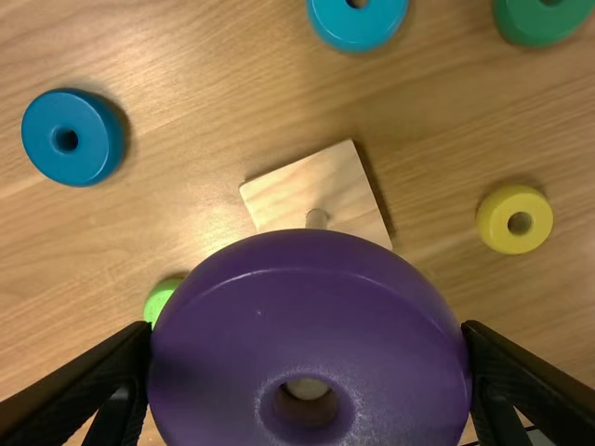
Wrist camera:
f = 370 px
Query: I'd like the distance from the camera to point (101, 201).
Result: 28 cm
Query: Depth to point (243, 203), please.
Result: 27 cm
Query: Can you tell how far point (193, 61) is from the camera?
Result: 25 cm
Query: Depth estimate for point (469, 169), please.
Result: 26 cm
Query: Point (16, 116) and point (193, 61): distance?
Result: 14 cm
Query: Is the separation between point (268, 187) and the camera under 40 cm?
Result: Yes
